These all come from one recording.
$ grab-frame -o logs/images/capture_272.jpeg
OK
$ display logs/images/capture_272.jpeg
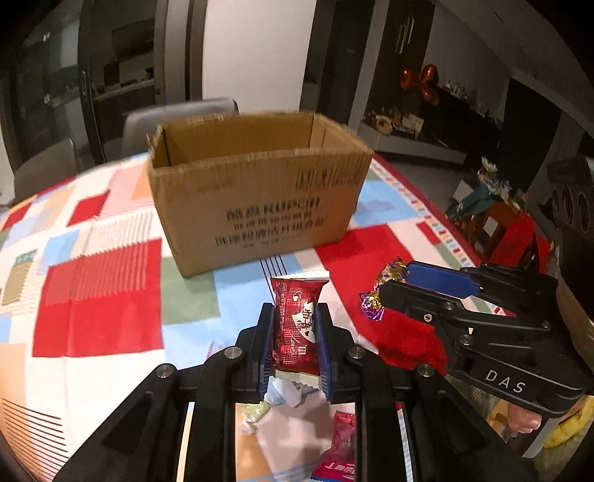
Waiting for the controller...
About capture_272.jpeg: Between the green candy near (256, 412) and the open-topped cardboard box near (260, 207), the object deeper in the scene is the open-topped cardboard box.
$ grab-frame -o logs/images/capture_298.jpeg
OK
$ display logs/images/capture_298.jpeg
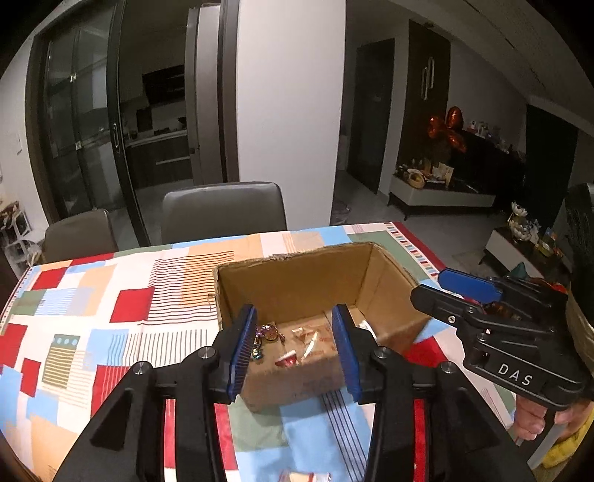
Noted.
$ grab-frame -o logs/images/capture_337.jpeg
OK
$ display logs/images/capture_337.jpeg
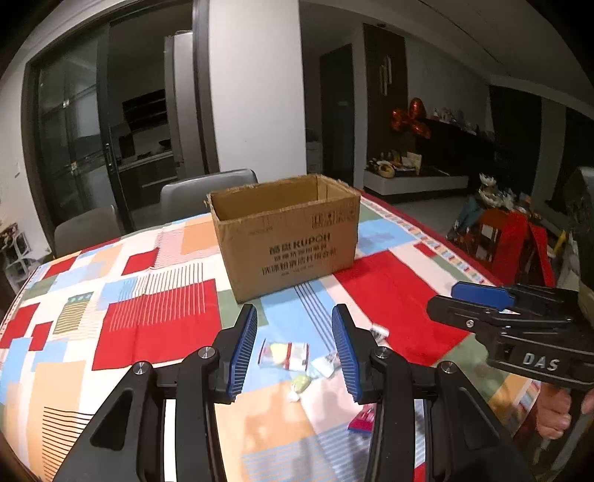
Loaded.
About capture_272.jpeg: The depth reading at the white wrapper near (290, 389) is seven inches.
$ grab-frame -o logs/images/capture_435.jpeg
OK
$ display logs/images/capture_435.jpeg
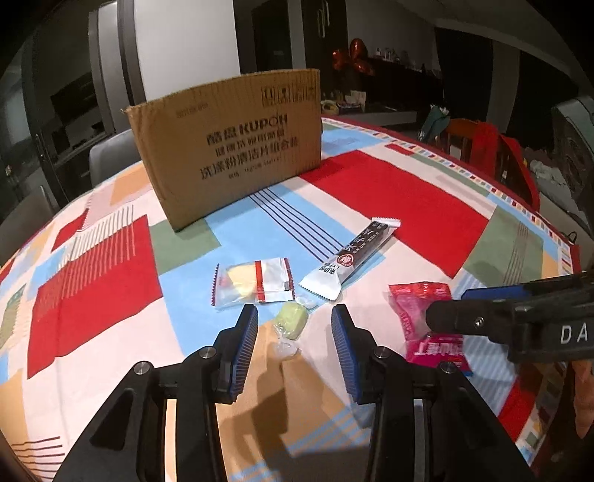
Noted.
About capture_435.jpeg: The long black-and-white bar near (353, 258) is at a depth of seven inches.
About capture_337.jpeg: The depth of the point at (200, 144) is fifty-one inches.
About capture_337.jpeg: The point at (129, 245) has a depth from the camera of twenty-two inches.
